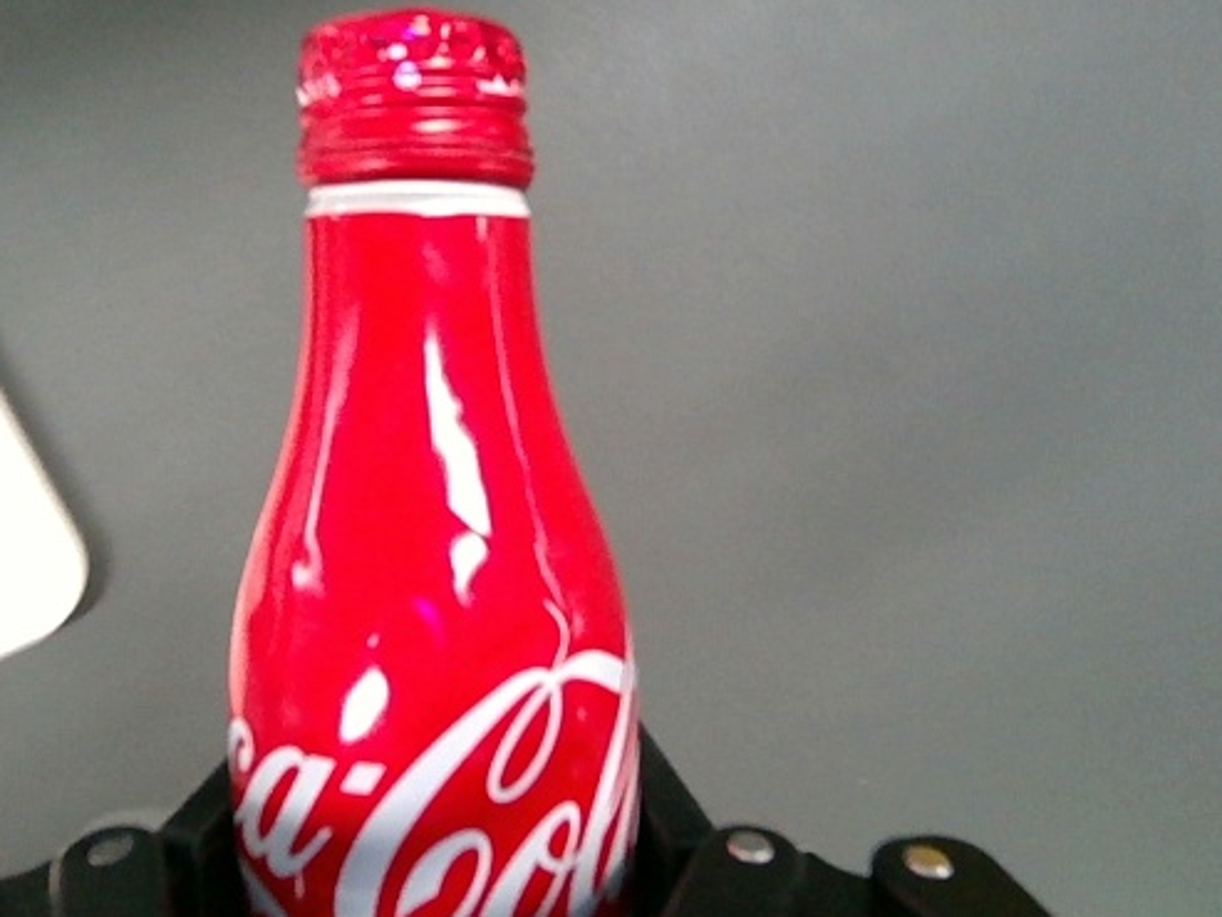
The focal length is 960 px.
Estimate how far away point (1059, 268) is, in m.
0.501
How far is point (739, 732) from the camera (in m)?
0.514
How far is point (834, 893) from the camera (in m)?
0.101
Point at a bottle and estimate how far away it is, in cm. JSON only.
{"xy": [432, 744], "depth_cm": 9.8}
